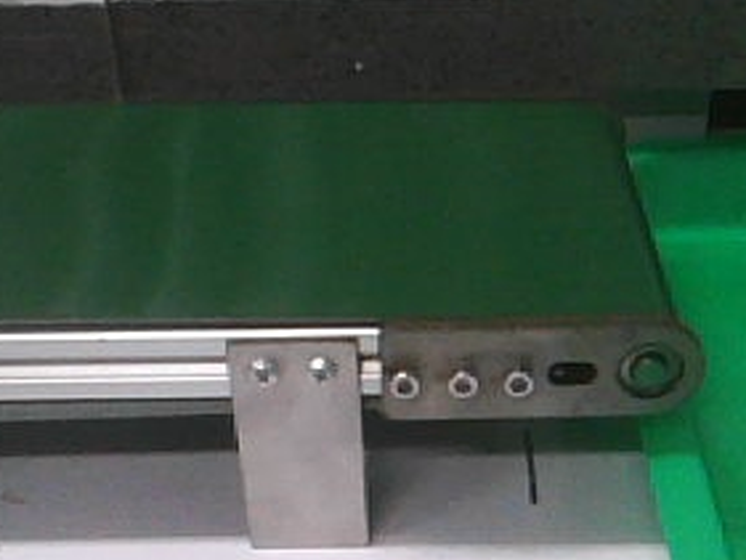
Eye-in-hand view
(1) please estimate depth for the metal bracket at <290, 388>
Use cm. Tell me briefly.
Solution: About 33 centimeters from the camera.
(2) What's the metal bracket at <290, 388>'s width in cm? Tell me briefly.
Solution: The metal bracket at <290, 388>: about 3 centimeters.
